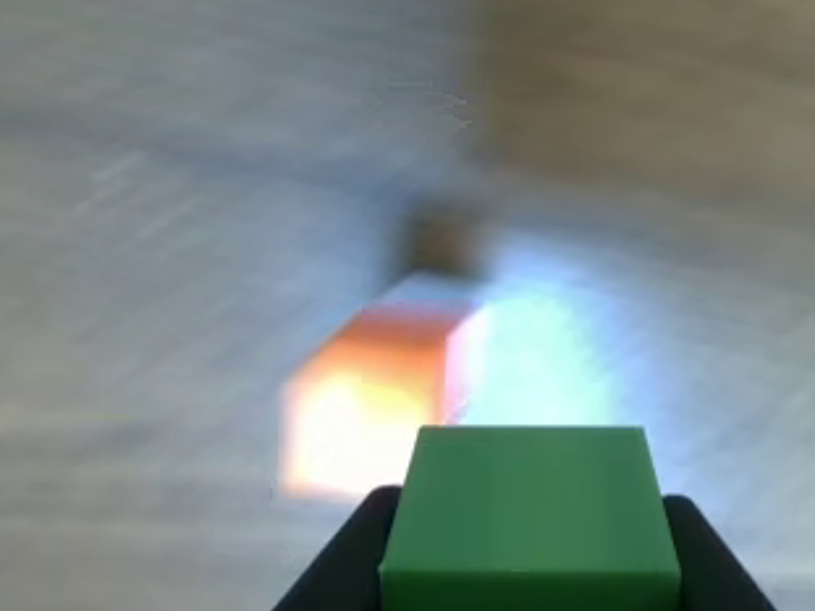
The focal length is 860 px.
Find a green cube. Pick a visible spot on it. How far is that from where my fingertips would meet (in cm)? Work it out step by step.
Where the fingertips would meet: pixel (528, 540), depth ~ 9.9 cm
Green cube: pixel (533, 570), depth ~ 7.6 cm
Forward = object depth - fingertip depth = 7.6 - 9.9 = -2.3 cm
Right of the fingertips ~ 0.0 cm
Down from the fingertips ~ -0.4 cm
Straight-line distance = sqrt(forward**2 + right**2 + down**2) = sqrt((-2.3)**2 + 0.0**2 + (-0.4)**2) = 2.3 cm
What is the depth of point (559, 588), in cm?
7.6
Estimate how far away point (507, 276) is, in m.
0.245
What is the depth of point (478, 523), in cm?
8.2
